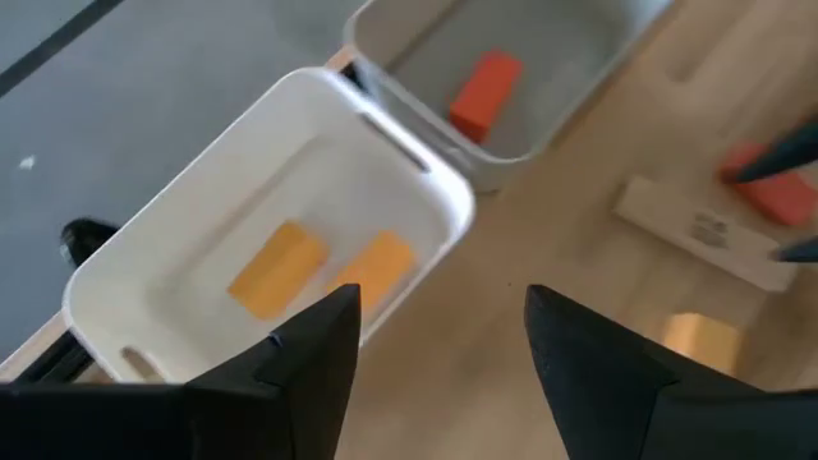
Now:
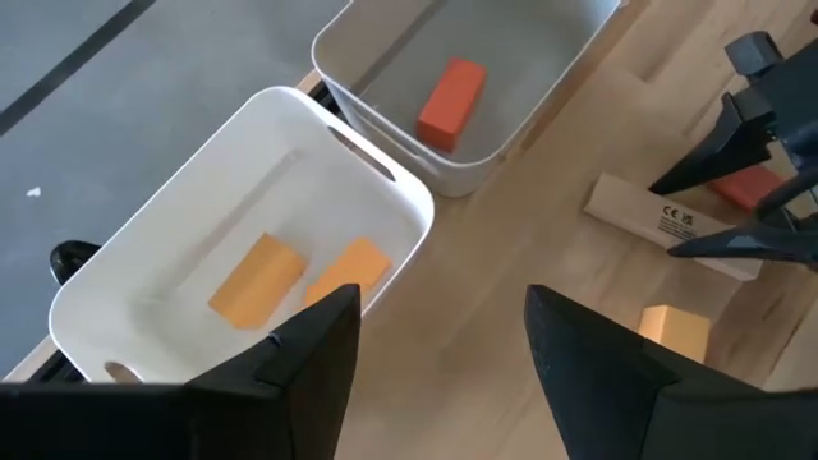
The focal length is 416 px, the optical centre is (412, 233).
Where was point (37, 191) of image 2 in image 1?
[31, 160]
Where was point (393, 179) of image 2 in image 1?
[425, 172]
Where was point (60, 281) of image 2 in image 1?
[73, 262]
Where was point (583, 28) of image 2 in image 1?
[622, 28]
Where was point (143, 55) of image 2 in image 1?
[146, 27]
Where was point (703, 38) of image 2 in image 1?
[742, 41]
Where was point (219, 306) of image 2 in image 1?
[238, 293]
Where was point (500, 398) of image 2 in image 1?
[522, 399]
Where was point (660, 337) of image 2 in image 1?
[686, 346]
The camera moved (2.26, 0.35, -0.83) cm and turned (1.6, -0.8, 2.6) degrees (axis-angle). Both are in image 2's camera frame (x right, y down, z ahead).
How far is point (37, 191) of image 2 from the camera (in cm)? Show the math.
Same point in image 1: (31, 160)
Lens distortion: small
With the camera's turn undone = (31, 160) rotated by (-1.6, 0.8, -2.6) degrees = (40, 190)
Parallax in x = 40 - 37 = 3 px, too small to triangulate
Estimated depth ≈ 125.3 cm
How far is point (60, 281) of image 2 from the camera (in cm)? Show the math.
Same point in image 1: (73, 262)
Lens distortion: small
With the camera's turn undone = (73, 262) rotated by (-1.6, 0.8, -2.6) degrees = (84, 288)
Parallax in x = 84 - 60 = 24 px
Pixels from centre = 84 - 412 = -328 px
Depth = (focal length · move right - pixels from centre · move ahead) / parallax = (416 · 2.26 - (-328) · (-0.83)) / 24 = (940.16 - 272.24) / 24 = 667.92 / 24 = 27.8 cm
